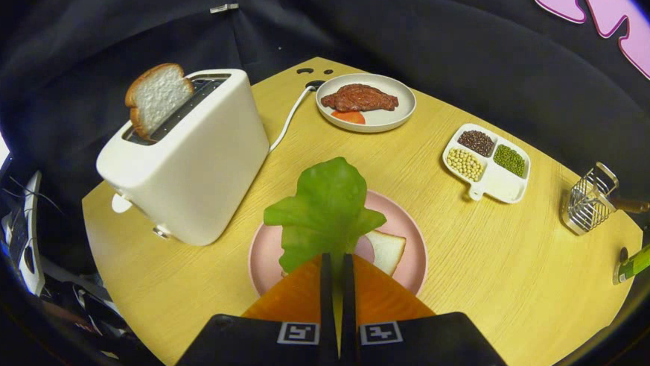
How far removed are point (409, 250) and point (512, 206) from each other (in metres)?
0.196

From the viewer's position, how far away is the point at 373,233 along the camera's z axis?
0.262m

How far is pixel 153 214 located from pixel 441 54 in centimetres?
57.4

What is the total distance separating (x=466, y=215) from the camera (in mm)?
292

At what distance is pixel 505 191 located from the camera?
0.293 meters

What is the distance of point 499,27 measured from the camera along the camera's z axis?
26.2 centimetres

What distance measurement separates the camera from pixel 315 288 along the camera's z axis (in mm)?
110

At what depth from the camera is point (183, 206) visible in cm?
21.6

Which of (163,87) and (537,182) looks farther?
(537,182)

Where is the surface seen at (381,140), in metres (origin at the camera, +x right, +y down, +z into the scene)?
(0.093, -0.080, 0.390)

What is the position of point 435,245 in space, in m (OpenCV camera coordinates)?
(0.135, 0.092, 0.274)

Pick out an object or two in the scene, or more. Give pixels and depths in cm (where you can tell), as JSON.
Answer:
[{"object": "leafy greens", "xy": [325, 209]}, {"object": "pink plate", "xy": [412, 257], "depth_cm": 24.4}, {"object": "toaster", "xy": [189, 164], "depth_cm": 20.7}, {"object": "tabletop", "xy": [514, 257], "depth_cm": 24.1}]

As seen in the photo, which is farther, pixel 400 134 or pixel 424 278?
pixel 400 134

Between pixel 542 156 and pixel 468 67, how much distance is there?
0.257 metres

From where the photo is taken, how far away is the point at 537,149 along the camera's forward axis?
0.381m

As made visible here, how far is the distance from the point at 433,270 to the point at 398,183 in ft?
0.483

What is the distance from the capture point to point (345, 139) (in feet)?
1.295

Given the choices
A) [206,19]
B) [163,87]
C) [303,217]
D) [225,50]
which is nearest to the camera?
[303,217]
